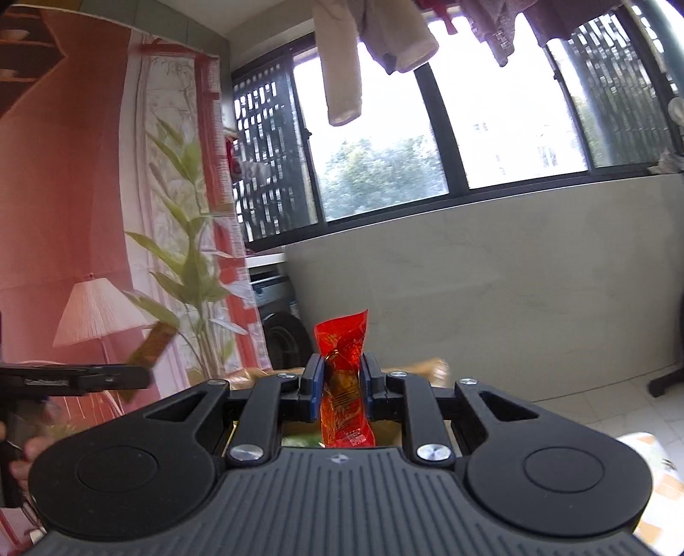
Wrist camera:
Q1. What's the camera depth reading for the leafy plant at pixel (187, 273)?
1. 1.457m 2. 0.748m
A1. 2

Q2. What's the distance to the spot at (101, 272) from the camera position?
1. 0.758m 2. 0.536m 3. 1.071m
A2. 2

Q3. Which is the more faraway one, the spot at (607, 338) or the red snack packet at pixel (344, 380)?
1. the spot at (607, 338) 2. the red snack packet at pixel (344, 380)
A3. 1

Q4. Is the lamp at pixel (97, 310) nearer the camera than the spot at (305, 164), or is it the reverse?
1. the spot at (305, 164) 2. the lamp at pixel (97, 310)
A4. 2

